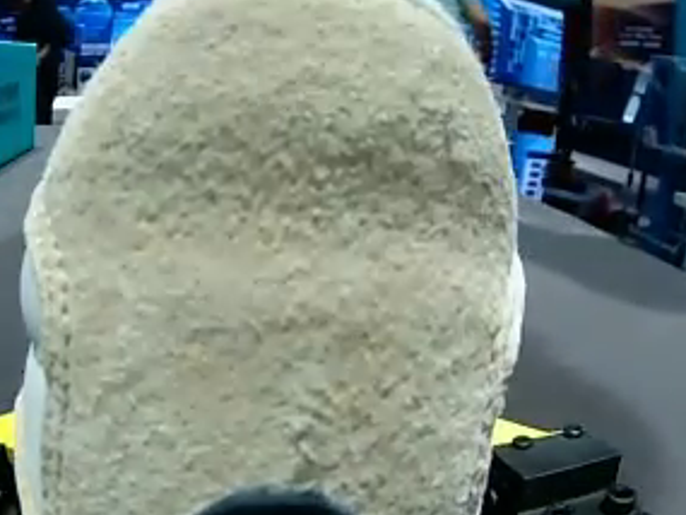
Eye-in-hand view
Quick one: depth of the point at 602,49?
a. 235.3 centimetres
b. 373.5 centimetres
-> b.
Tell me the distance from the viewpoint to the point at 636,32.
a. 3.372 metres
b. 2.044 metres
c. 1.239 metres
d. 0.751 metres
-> a.
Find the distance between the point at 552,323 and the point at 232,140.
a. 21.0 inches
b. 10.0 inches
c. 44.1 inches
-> b.
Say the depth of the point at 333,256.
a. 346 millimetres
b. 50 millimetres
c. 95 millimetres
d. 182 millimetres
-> b.
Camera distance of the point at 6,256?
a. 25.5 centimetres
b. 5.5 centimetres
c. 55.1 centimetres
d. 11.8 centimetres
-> a.
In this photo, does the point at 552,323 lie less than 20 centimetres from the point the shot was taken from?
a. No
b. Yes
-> a.
